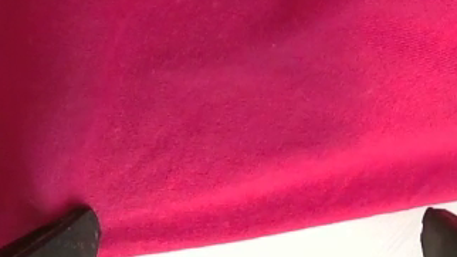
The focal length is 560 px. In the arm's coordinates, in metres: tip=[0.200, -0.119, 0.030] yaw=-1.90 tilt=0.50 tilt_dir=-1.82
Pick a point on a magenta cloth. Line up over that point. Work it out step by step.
Magenta cloth: pixel (206, 24)
Where the gripper would land: (223, 193)
Offset right in the image ≈ 0.000 m
Offset up in the image ≈ 0.056 m
Image right, in the arm's axes = (cos(yaw), sin(yaw)) = (cos(-1.90), sin(-1.90)) = (-0.323, -0.946)
Image up, in the arm's axes = (-sin(yaw), cos(yaw)) = (0.946, -0.323)
Move = offset right × image right + offset up × image up = 0.000 × (-0.323, -0.946) + 0.056 × (0.946, -0.323) = (0.053, -0.018) m
Goal = tip + move = (0.200, -0.119) + (0.053, -0.018) = (0.253, -0.137) m
Distance to move = √(0.053² + (-0.018)²) = 0.056 m
Lined up before moving (within 0.02 m)? 0.056 ≥ 0.02, so no
